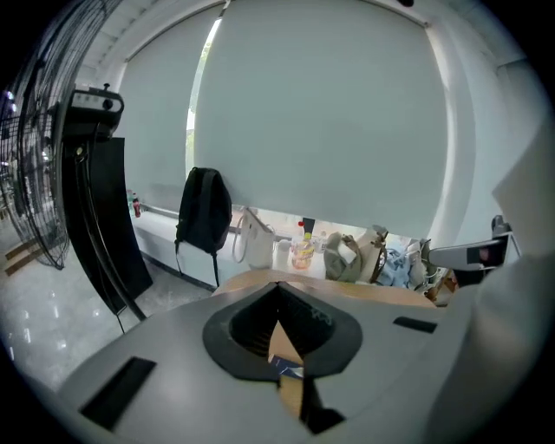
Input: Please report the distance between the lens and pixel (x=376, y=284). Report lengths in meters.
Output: Approximately 0.550 meters.
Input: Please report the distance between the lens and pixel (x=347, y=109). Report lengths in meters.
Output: Approximately 0.491 meters.
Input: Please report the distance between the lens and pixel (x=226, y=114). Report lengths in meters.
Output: Approximately 0.612 meters.
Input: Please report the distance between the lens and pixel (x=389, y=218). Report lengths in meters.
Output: Approximately 0.622 meters.
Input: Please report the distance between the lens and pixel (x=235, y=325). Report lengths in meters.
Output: Approximately 0.058 meters.
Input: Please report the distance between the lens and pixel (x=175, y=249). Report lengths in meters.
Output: Approximately 0.724 meters.
